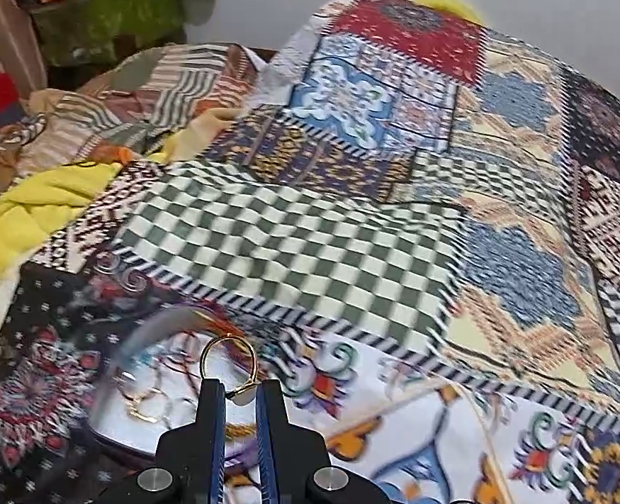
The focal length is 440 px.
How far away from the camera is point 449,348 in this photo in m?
0.253

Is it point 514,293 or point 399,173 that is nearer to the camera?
point 514,293

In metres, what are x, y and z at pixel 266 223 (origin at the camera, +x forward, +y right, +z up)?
(0.329, -0.032, 0.021)

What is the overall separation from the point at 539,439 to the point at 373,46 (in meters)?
0.557

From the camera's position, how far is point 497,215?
385mm

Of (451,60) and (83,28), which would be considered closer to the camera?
(451,60)

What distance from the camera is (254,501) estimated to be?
203 millimetres

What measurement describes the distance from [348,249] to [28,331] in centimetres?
24.8

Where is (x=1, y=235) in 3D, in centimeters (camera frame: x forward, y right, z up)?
(39.9, -33.9, 2.5)

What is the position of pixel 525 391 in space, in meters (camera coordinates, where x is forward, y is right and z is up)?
(0.229, 0.132, -0.078)

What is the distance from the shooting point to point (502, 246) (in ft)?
1.169

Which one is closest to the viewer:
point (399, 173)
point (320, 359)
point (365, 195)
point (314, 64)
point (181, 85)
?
point (320, 359)

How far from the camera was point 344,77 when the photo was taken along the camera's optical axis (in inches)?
21.82

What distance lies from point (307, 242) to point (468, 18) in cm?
127.2

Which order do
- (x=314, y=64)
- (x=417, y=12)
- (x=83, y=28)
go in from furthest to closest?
1. (x=83, y=28)
2. (x=417, y=12)
3. (x=314, y=64)

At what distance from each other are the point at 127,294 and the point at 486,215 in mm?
314

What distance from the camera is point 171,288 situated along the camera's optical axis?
29.8cm

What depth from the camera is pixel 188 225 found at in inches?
12.91

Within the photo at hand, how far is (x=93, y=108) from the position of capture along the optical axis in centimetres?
79.9

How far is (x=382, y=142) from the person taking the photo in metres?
0.538

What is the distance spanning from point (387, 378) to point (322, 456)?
15.6 cm

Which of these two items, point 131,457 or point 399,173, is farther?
point 399,173

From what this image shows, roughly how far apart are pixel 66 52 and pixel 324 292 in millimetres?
1606
